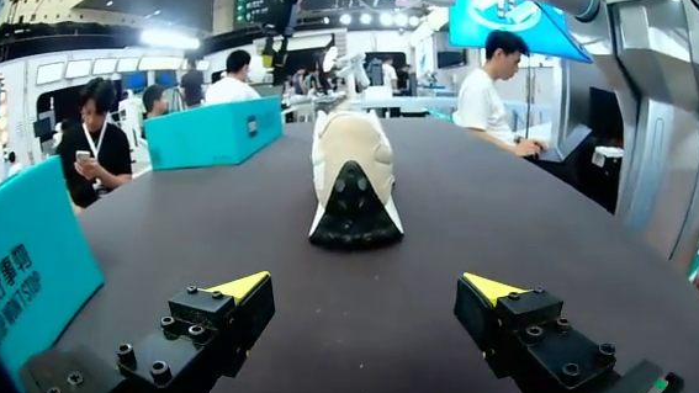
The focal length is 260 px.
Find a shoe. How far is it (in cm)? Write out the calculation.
Pixel: (358, 216)
Endpoints: (356, 112), (356, 249)
Apparent size = 249 − 112 = 137 px
Actual size ≈ 12.6 cm
Depth = focal length × actual size / apparent size = 260 × 12.6 / 137 = 23.9 cm
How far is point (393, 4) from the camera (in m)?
5.648
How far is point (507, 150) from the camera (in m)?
0.582
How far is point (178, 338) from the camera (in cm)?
5.0
